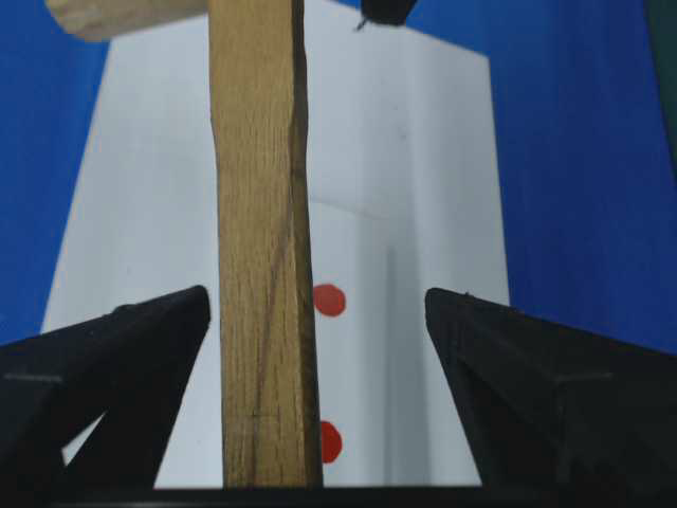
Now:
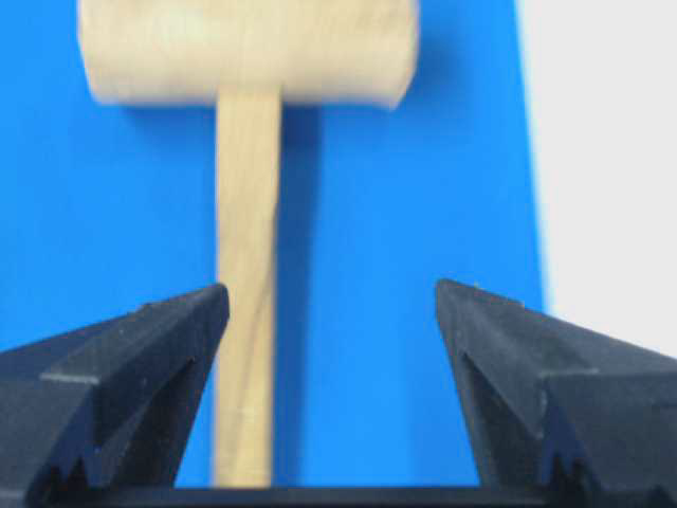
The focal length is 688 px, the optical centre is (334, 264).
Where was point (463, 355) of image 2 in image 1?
on the gripper
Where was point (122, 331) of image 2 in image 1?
on the gripper
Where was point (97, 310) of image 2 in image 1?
out of view
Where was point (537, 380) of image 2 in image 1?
on the gripper
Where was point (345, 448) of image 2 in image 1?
out of view
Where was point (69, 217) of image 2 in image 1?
out of view
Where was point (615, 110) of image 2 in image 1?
[151, 268]
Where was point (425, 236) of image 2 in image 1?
out of view
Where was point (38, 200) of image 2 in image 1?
out of view
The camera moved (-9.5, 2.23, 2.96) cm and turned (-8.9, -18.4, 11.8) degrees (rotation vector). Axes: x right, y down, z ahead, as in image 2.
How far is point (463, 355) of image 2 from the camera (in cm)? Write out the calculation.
Same point in image 1: it moves with the camera, so can't triangulate
Depth ~ 13.7 cm
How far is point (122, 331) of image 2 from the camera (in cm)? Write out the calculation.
Same point in image 1: it moves with the camera, so can't triangulate
Depth ~ 10.9 cm
